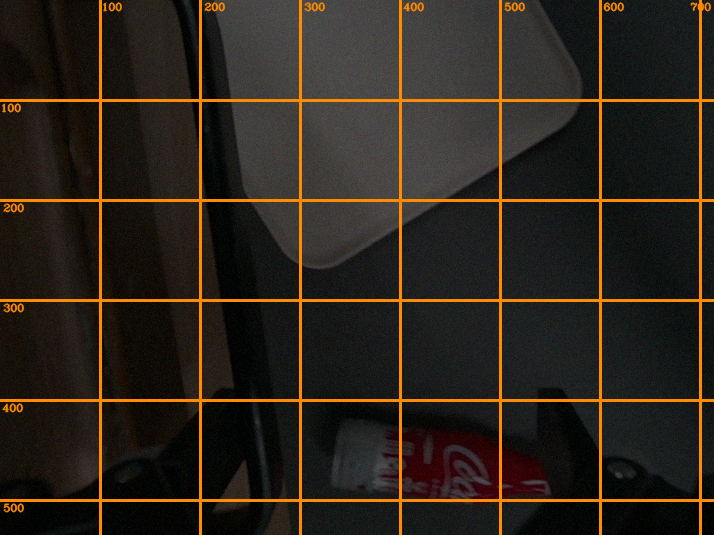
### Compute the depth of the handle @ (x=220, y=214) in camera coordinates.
12.7 cm

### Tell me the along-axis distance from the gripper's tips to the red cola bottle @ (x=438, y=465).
20.7 cm

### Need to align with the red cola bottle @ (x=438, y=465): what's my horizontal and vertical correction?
right 2.4 cm, down 15.8 cm

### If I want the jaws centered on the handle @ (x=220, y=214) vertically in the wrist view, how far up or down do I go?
up 6.0 cm

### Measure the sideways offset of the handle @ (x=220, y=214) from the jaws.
left 4.1 cm

